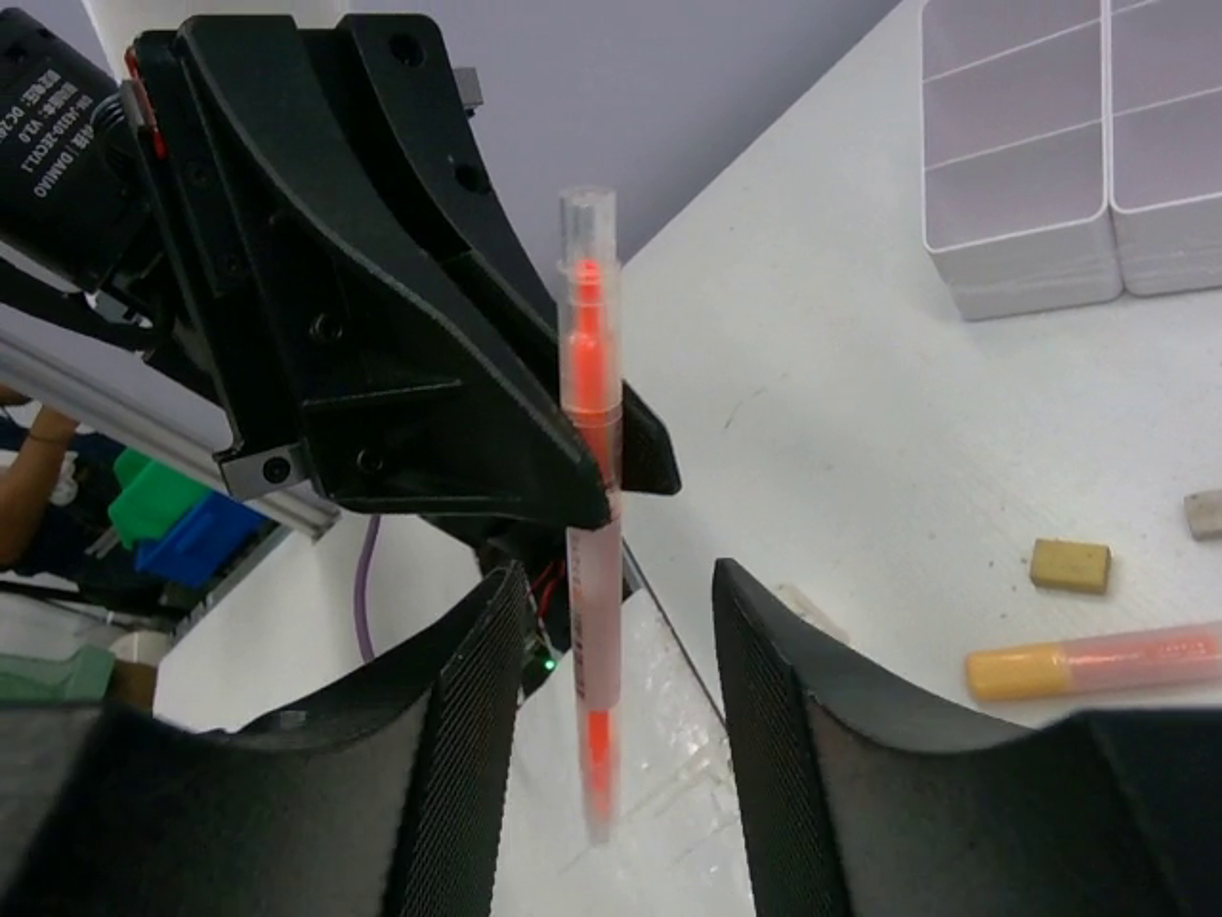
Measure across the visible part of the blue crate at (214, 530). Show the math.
Real size: about 8.5 cm
Edges: (179, 522), (221, 564)
Size in the image = sqrt((221 - 179)^2 + (564 - 522)^2) = 59 px
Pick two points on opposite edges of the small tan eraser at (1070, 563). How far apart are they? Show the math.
Real size: about 2.3 cm
Edges: (1068, 589), (1072, 543)
Size in the image = sqrt((1072 - 1068)^2 + (589 - 543)^2) = 46 px
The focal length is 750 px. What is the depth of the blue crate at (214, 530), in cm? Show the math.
Distance from the camera = focal length * real size / size in the image = 750 * 8.5 / 59 = 108.1 cm
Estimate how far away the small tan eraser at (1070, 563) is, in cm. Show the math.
Distance from the camera = focal length * real size / size in the image = 750 * 2.3 / 46 = 37.5 cm
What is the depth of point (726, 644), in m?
0.13
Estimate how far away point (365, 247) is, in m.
0.13
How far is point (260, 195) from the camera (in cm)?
14.7
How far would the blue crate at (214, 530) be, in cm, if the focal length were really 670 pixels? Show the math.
Distance from the camera = focal length * real size / size in the image = 670 * 8.5 / 59 = 96.5 cm
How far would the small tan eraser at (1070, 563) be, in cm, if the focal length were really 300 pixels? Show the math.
Distance from the camera = focal length * real size / size in the image = 300 * 2.3 / 46 = 15.0 cm
